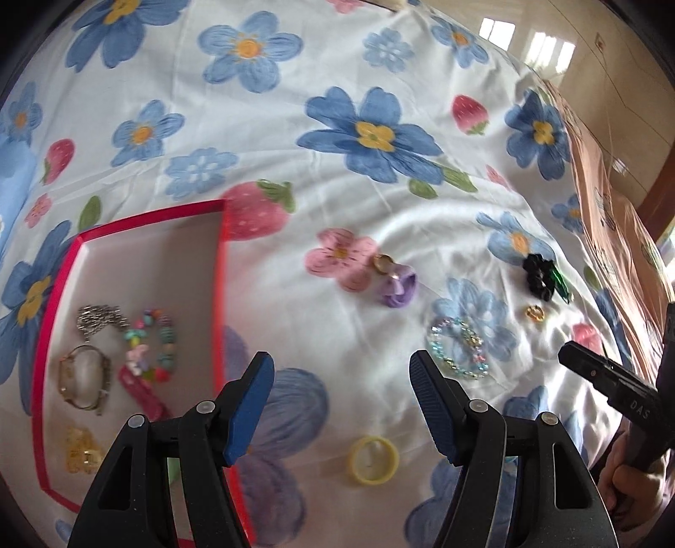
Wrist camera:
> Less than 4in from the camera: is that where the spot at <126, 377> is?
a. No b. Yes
a
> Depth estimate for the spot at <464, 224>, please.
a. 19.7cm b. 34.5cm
b
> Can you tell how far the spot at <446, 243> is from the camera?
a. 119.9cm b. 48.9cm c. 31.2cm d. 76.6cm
c
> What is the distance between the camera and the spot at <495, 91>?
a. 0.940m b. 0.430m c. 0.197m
b
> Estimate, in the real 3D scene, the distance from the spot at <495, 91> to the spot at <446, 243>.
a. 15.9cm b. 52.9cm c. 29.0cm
b
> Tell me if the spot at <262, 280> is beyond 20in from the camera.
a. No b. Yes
a
